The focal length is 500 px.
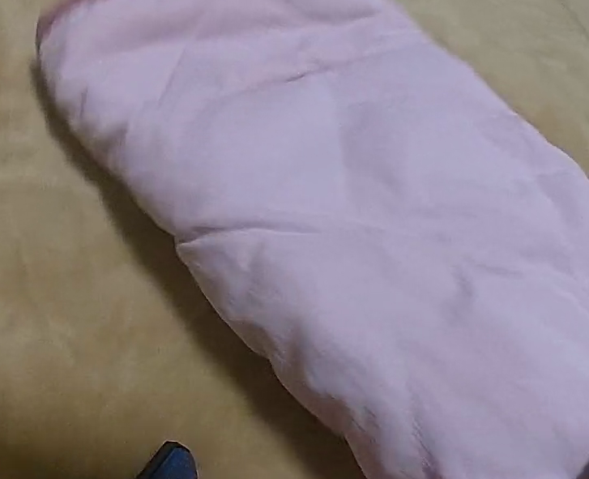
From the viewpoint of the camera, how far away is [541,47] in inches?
11.90

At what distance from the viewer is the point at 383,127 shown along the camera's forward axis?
15.7 cm

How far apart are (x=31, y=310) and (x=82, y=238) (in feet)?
0.084

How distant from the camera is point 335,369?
11.1cm

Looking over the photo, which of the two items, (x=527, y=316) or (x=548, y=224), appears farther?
(x=548, y=224)

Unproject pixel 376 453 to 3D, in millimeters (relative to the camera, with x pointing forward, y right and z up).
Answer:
(106, 18, -49)

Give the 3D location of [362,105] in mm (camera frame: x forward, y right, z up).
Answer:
(162, 21, 45)

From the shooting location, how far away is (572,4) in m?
0.406

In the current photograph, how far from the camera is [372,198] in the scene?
0.453 ft

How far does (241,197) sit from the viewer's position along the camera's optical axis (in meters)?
0.128

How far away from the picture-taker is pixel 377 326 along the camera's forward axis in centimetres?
11.4

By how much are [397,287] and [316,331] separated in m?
0.024

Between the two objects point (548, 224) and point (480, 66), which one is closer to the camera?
point (548, 224)

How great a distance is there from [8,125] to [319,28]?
121 millimetres

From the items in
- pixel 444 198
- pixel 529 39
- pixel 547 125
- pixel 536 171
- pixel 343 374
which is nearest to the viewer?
pixel 343 374

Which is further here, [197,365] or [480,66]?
[480,66]

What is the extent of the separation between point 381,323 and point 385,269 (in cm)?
1.6

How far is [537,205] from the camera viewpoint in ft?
0.500

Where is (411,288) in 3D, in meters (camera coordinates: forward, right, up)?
(0.122, 0.029, -0.012)

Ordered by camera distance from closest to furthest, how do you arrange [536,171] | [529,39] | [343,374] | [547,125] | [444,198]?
[343,374]
[444,198]
[536,171]
[547,125]
[529,39]

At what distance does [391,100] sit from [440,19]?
0.451ft

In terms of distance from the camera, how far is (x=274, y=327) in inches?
4.61

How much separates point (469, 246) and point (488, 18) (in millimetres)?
235
